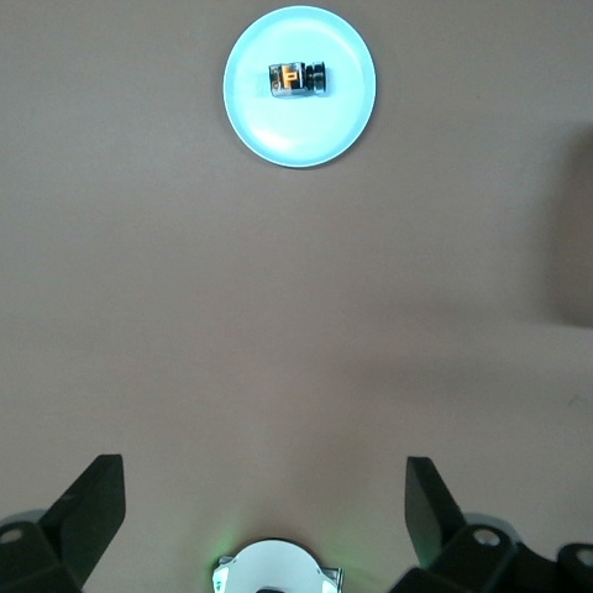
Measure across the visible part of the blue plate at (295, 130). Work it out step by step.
Actual size ~ 18.4 cm
Edge pixels: (224, 87), (374, 87)
Size in the image = 374 - 224 = 150 px
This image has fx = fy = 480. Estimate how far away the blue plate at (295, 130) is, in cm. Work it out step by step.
Distance = focal length * actual size / size in the image = 480 * 18.4 / 150 = 58.9 cm
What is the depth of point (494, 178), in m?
0.603
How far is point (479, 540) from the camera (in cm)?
10.3
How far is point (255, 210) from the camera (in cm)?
62.8
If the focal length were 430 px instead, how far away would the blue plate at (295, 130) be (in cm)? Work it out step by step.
Distance = focal length * actual size / size in the image = 430 * 18.4 / 150 = 52.7 cm
